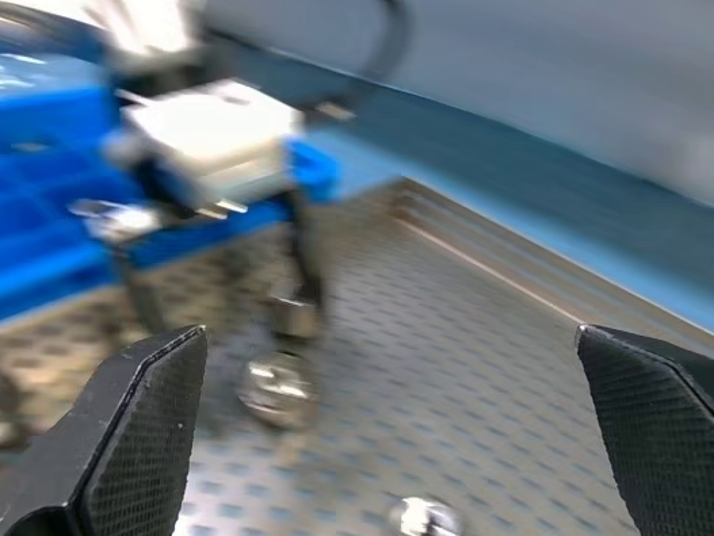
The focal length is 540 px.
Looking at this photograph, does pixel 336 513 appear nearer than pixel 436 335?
Yes

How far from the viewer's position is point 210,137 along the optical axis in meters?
0.191

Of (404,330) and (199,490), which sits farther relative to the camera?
(404,330)

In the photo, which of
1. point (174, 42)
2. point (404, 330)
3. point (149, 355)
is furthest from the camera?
point (404, 330)

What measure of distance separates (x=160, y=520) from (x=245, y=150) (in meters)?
0.148

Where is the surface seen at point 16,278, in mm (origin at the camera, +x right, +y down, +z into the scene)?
(-160, 5, 239)

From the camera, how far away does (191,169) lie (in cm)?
18.7

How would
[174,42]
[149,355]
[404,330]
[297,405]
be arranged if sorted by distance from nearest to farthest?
[149,355] → [174,42] → [297,405] → [404,330]

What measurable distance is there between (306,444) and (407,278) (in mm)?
159

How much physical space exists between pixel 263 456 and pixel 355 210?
0.233 m

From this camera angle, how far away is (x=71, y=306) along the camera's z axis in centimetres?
26.0

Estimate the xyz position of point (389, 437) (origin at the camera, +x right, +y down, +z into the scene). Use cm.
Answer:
(1.6, 8.5, 26.2)

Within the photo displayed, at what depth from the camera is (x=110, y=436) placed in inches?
2.42

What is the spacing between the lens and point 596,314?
37.3 cm

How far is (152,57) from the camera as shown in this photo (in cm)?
21.2

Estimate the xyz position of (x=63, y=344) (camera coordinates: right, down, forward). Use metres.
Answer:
(-0.150, 0.039, 0.260)

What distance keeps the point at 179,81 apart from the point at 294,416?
16.2 cm

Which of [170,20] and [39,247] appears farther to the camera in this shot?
[39,247]

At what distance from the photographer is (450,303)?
1.182ft

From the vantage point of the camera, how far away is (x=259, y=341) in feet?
0.993

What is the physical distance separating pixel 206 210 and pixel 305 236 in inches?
3.08

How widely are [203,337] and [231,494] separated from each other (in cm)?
15.4

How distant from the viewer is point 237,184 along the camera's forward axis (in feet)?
0.657
